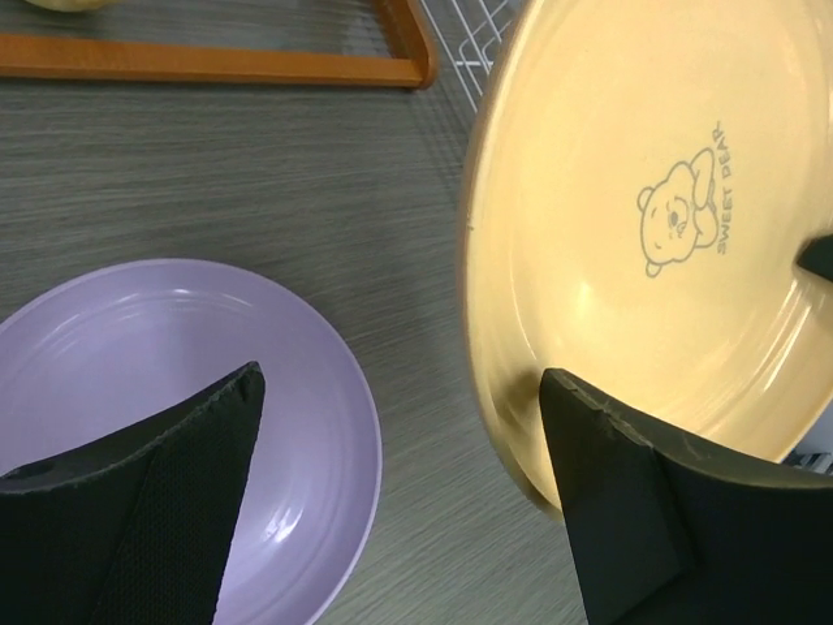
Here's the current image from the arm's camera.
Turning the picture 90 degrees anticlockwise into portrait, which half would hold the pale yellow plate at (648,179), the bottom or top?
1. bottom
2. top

2.

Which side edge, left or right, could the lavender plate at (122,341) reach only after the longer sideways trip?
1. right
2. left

1.

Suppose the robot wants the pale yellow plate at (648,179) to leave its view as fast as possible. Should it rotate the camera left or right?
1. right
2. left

2.

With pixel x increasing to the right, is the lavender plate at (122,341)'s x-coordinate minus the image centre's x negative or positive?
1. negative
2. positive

1.

